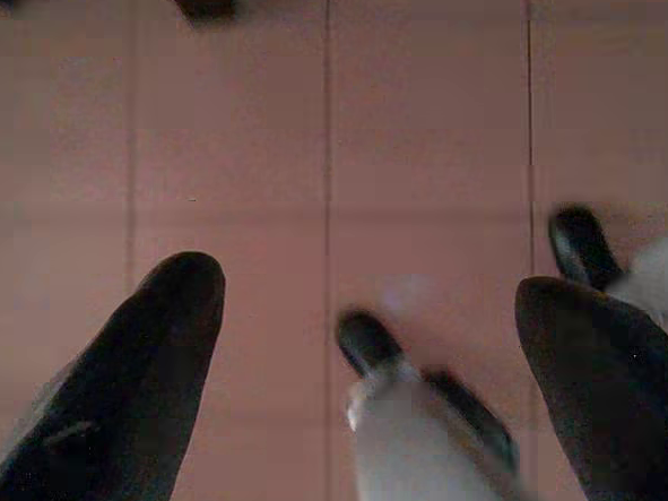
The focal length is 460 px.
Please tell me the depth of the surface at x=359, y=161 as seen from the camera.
676 millimeters

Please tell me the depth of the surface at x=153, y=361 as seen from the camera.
65 millimeters

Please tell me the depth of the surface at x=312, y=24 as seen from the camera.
681 millimeters

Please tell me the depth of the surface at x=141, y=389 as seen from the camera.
62 millimeters

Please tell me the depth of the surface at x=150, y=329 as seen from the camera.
70 millimeters

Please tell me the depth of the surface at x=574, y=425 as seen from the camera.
79 millimeters

